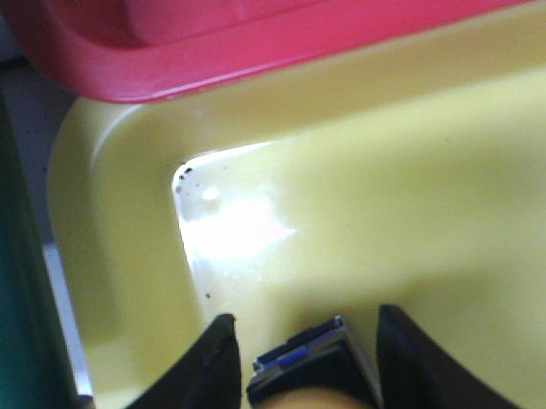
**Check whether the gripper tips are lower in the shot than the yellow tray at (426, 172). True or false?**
True.

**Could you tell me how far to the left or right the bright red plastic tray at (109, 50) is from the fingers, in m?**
0.056 to the left

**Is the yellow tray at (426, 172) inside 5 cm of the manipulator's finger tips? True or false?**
False.

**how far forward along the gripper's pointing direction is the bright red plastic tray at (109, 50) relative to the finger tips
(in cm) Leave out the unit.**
3.9

